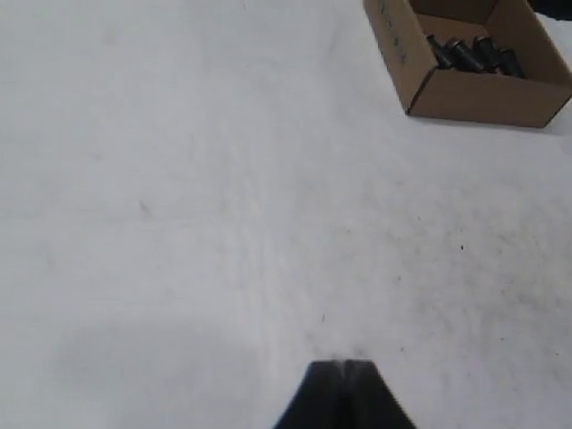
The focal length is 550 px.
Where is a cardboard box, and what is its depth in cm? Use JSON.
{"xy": [432, 92], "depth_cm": 46.0}
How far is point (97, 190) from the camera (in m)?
0.326
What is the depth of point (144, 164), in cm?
34.9
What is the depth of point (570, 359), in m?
0.373
